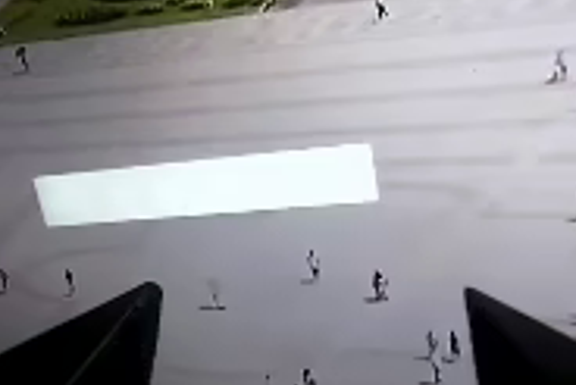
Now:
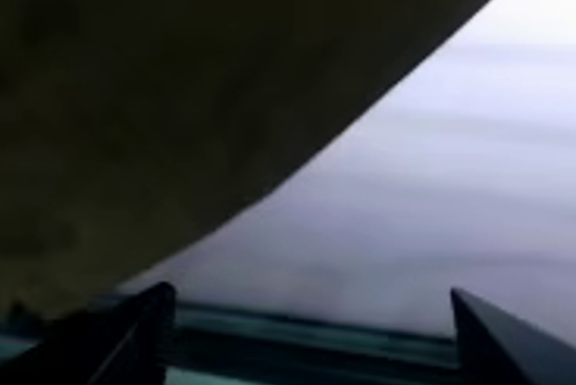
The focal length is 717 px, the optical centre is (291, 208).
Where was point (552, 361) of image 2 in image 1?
on the gripper
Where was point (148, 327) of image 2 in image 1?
on the gripper
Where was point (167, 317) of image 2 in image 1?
on the gripper
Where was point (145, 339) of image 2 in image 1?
on the gripper
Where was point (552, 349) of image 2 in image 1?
on the gripper
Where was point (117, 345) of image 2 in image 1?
on the gripper
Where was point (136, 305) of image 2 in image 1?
on the gripper
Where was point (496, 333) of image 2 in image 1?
on the gripper
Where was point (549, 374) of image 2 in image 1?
on the gripper
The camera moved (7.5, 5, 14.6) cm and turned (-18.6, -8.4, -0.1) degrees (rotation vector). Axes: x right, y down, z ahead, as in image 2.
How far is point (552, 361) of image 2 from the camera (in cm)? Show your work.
Same point in image 1: it moves with the camera, so can't triangulate
Depth by eye ≈ 12.3 cm
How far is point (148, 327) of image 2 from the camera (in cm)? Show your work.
Same point in image 1: it moves with the camera, so can't triangulate
Depth by eye ≈ 14.7 cm
